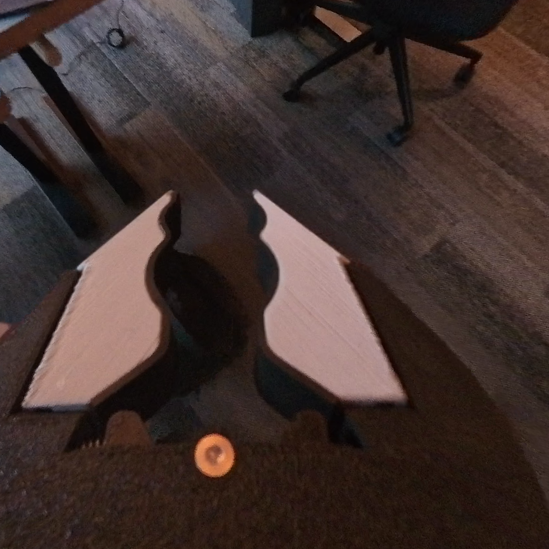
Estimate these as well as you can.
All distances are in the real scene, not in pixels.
### need distance point (168, 73) to point (82, 111)
about 35.4 cm

### Looking at this photo, would you say point (448, 317) is nearer to the camera than point (305, 304)?
no

### What depth would a depth sensor at the camera report for point (168, 73)?
about 120.4 cm

### Could you check if point (530, 448) is closer to the camera than 230 cm?
yes

### If I'm looking through this camera, how far away is point (349, 229)?
about 117.5 cm

### Say the depth of point (82, 111).
about 112.7 cm

